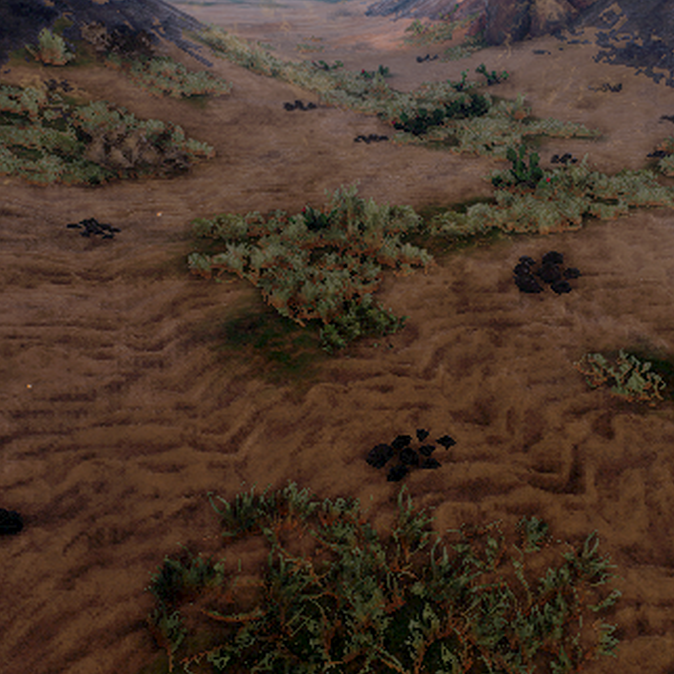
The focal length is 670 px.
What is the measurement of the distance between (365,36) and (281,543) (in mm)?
25194

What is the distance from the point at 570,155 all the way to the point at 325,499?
27.0ft

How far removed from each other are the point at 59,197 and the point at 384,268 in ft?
13.0

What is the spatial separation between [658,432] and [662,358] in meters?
0.97

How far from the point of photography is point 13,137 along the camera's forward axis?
9.14 meters

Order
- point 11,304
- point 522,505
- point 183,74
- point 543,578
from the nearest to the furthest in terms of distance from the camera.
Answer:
point 543,578
point 522,505
point 11,304
point 183,74

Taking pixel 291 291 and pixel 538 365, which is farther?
pixel 291 291

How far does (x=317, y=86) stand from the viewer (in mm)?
14334

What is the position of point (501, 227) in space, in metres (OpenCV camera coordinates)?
(1.84, -1.22, 7.18)

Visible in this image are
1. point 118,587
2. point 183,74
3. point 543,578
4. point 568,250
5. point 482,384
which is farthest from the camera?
point 183,74

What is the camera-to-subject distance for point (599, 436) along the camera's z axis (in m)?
3.93

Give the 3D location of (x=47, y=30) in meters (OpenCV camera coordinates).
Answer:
(-4.28, -4.70, 11.13)

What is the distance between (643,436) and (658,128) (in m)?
9.50

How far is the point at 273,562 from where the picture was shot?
3.30 meters

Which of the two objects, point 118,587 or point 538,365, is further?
point 538,365

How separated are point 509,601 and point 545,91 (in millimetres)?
13962

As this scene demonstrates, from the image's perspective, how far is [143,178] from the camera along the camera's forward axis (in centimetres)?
894

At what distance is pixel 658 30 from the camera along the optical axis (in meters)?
15.1

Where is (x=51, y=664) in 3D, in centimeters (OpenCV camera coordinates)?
(-109, 129, 291)

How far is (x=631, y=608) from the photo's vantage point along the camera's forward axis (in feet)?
9.26

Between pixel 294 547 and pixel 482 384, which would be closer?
pixel 294 547

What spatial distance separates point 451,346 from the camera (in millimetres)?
4982

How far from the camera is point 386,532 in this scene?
3359mm
